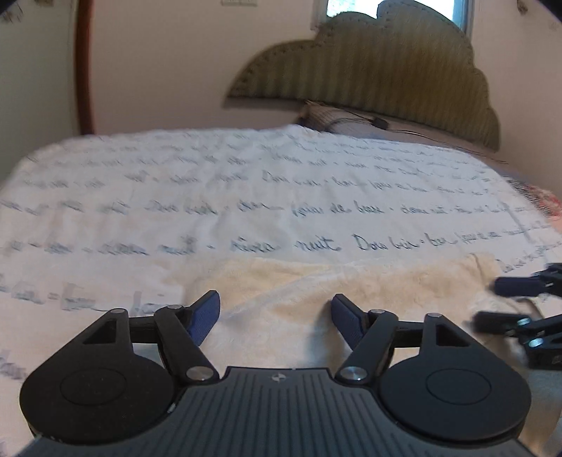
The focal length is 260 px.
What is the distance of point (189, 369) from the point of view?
61 mm

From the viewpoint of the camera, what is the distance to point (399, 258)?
0.824ft

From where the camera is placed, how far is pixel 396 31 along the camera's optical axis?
3.334ft

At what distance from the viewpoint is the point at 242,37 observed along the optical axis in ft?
3.457

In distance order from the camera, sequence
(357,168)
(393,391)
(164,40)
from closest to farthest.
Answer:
1. (393,391)
2. (357,168)
3. (164,40)

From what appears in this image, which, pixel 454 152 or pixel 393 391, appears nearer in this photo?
pixel 393 391

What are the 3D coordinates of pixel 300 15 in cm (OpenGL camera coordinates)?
(12.1, 115.1, -100.9)

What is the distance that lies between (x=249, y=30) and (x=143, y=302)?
1.398m

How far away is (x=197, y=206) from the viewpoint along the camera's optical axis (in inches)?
11.01

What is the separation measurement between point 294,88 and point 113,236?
1.253 metres

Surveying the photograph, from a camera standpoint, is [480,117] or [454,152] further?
[480,117]

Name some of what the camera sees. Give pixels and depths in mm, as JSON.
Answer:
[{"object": "bed", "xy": [246, 197], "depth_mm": 306}, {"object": "padded olive headboard", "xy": [386, 63], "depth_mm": 1133}]

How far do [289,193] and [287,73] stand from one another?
44.29 inches

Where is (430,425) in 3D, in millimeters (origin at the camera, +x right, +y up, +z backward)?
(34, -43, -38)

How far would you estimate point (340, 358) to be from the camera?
5.04 inches

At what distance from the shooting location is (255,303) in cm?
14.5

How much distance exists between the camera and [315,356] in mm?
127

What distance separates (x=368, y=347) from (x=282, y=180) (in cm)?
30.1
